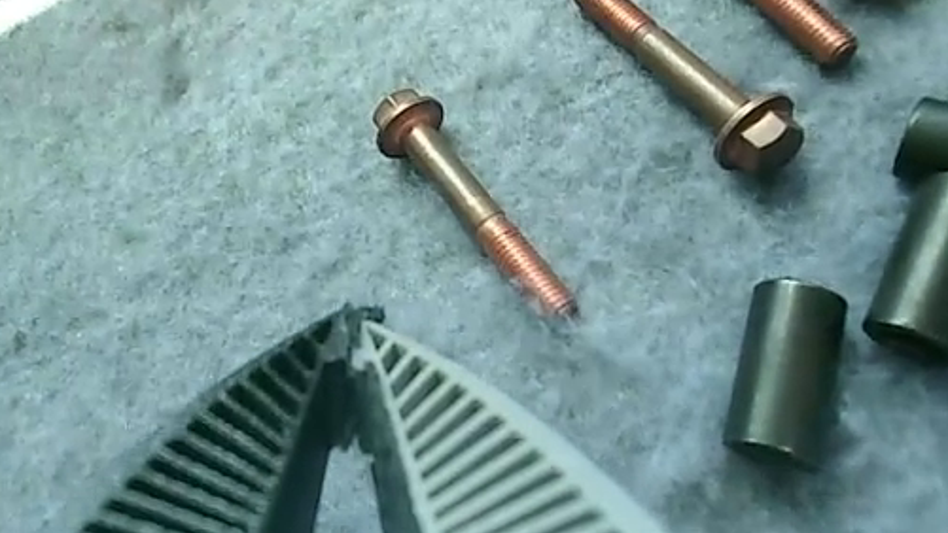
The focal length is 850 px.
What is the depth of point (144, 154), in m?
0.28
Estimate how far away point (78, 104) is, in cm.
30.2
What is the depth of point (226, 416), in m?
0.10
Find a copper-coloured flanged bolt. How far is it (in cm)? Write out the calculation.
Position in the image: (409, 116)
Endpoints: (383, 100), (561, 280)
Span in pixels = sqrt((561 - 383)^2 + (280 - 100)^2) = 253 px
True span: about 6.7 cm
Distance from the camera = focal length * true span / span in pixels = 850 * 6.7 / 253 = 22.5 cm
